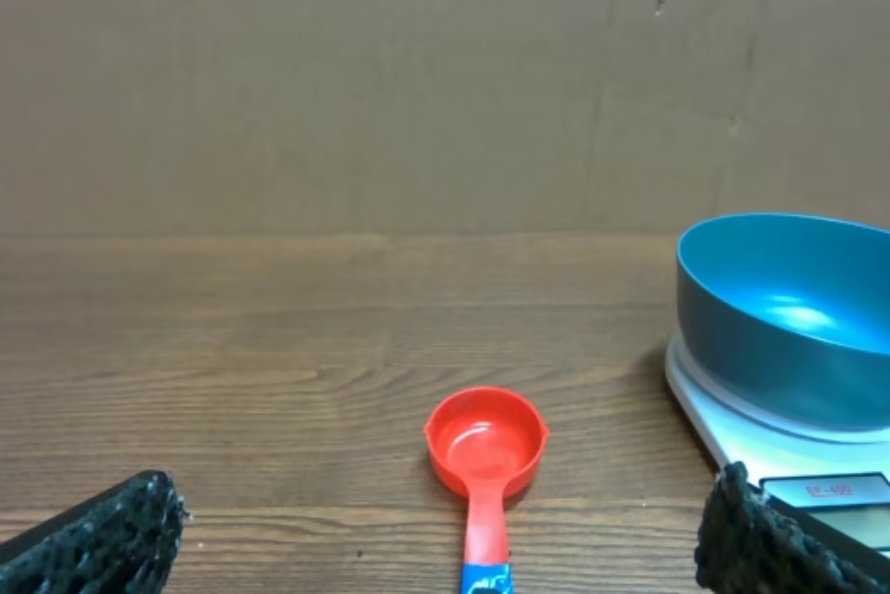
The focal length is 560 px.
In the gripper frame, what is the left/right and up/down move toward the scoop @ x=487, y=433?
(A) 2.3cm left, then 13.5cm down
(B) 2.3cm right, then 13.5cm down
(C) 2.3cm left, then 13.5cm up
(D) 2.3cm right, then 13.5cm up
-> B
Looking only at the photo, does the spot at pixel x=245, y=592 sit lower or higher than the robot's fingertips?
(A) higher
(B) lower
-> B
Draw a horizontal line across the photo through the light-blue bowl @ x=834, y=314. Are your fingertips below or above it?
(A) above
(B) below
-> B
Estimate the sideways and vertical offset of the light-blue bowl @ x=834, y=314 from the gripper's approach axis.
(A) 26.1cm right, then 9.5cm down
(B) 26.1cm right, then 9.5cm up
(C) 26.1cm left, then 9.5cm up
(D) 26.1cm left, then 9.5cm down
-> A
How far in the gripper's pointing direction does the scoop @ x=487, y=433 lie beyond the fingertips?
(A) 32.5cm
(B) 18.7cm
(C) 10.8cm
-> B
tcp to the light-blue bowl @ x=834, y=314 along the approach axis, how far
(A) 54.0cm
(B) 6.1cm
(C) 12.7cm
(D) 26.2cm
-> D
